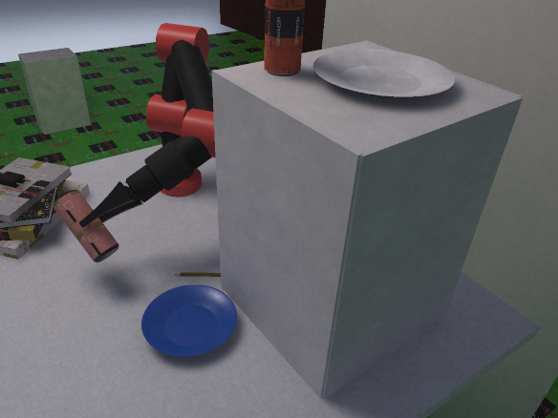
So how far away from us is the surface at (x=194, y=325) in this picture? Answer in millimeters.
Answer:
That's 845 mm.
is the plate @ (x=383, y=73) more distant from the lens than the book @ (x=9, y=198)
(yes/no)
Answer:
no
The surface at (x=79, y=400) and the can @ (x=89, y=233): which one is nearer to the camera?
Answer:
The surface at (x=79, y=400), I think.
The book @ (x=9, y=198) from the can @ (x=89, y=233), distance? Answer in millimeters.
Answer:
I get 281 mm.
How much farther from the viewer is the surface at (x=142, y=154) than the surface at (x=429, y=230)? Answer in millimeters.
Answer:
It's 684 mm deeper.
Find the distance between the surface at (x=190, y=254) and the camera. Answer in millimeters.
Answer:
1010 mm from the camera.
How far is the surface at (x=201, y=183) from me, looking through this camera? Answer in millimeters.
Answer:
It's 1218 mm away.
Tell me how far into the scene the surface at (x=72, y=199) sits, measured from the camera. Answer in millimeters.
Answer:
About 856 mm from the camera.
